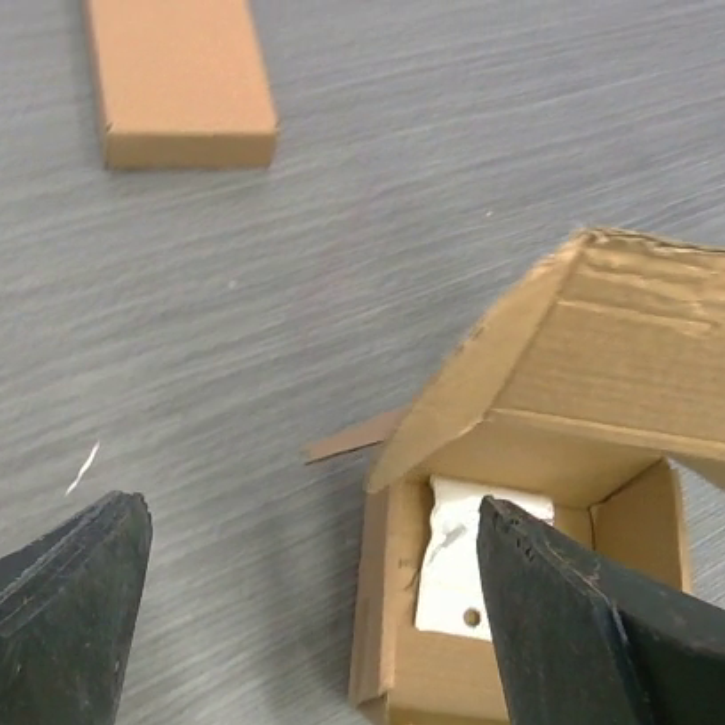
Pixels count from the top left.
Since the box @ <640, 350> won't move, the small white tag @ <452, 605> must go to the right in the image to meet it.
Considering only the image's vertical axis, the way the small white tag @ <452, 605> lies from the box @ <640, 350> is down.
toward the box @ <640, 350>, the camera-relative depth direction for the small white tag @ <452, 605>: closer
